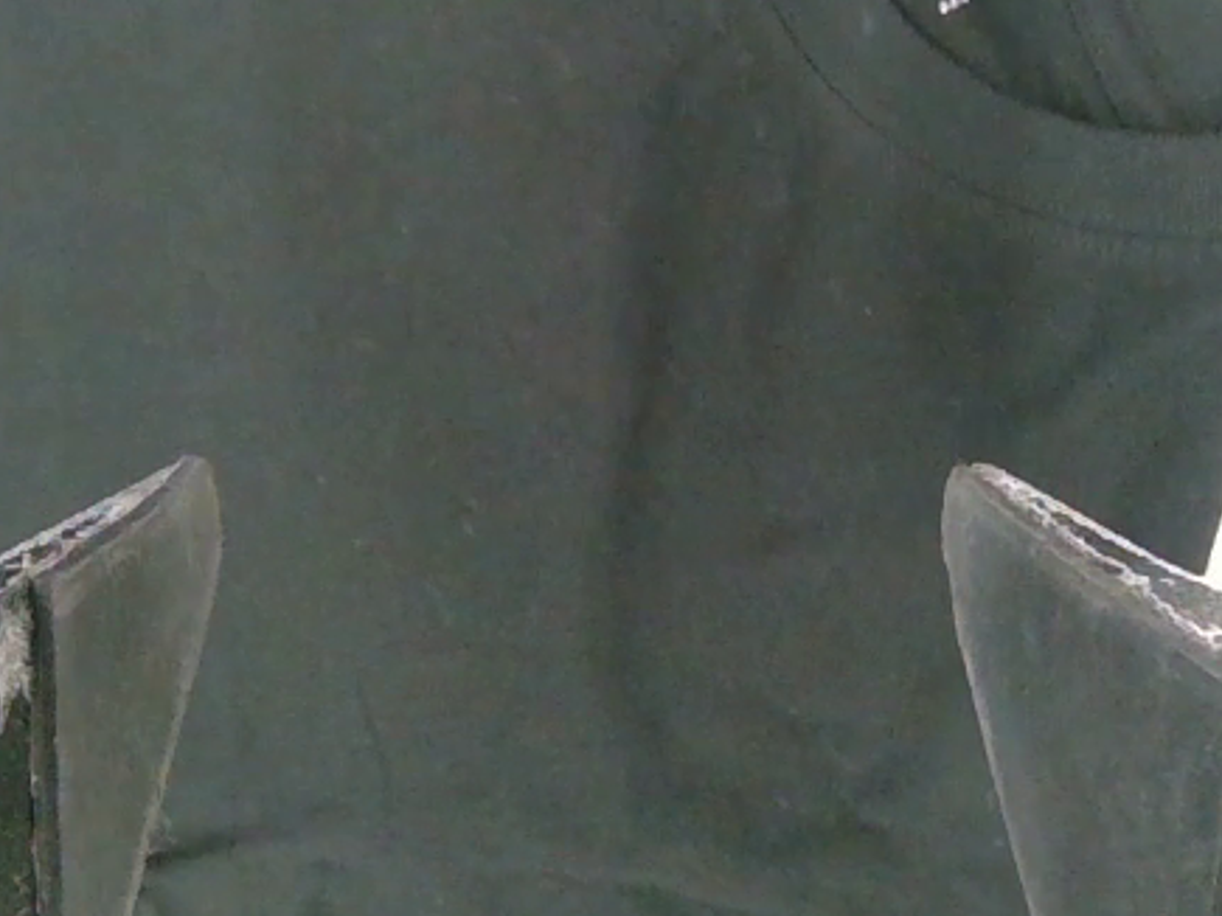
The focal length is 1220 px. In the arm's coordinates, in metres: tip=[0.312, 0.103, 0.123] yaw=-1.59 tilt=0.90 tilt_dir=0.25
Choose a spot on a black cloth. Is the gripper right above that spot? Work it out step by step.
Black cloth: at (150, 51)
Going straight down, the gripper lands at: (751, 413)
Error right in the picture: about -0.145 m
Error up in the picture: about 0.082 m
Picture right, in the arm's axes = (cos(yaw), sin(yaw)) = (cos(-1.59), sin(-1.59)) = (-0.019, -1.000)
Picture up, in the arm's axes = (-sin(yaw), cos(yaw)) = (1.000, -0.019)
Move = error right * picture right + error up * picture up = -0.145 * (-0.019, -1.000) + 0.082 * (1.000, -0.019) = (0.085, 0.143) m
New position = tip + move = (0.312, 0.103) + (0.085, 0.143) = (0.397, 0.246) m
Distance to move = sqrt(0.085^2 + 0.143^2) = 0.166 m
Lined up (within 0.02 m)? 0.166 >= 0.02, so no
